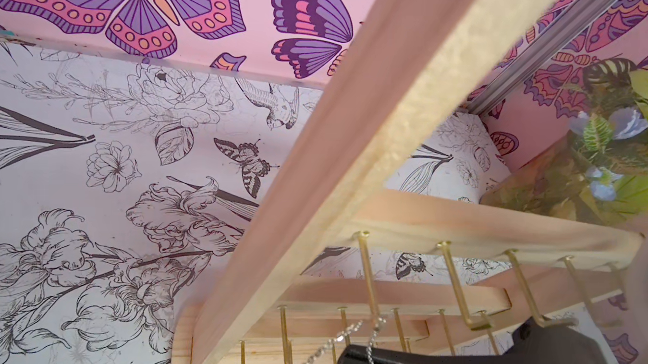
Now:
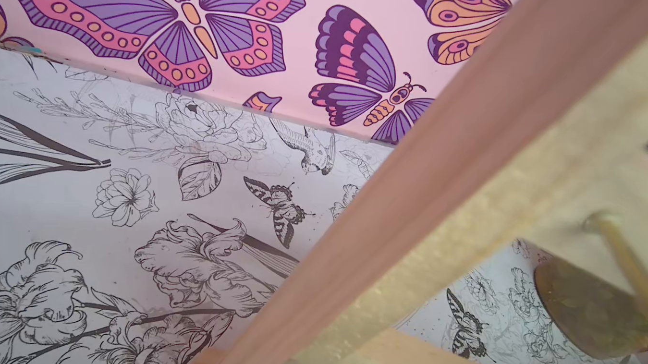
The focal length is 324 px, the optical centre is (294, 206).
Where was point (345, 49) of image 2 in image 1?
[300, 5]
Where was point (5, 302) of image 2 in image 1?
[31, 259]
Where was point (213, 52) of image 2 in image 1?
[174, 20]
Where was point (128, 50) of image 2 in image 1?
[94, 25]
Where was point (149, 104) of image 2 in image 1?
[121, 78]
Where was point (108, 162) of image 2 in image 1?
[93, 137]
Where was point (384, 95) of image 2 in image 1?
[343, 45]
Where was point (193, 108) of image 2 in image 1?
[163, 77]
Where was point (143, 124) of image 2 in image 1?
[118, 98]
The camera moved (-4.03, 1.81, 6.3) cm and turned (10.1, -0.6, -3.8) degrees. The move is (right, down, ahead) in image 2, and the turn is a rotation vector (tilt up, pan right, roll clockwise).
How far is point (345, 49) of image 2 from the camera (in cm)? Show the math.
Match in image 1: (300, 5)
Lens distortion: small, but non-square pixels can throw off triangulation
Depth by eye: about 45.0 cm
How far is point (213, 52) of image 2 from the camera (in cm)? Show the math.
Match in image 1: (174, 20)
Lens distortion: small, but non-square pixels can throw off triangulation
Depth by eye: about 41.5 cm
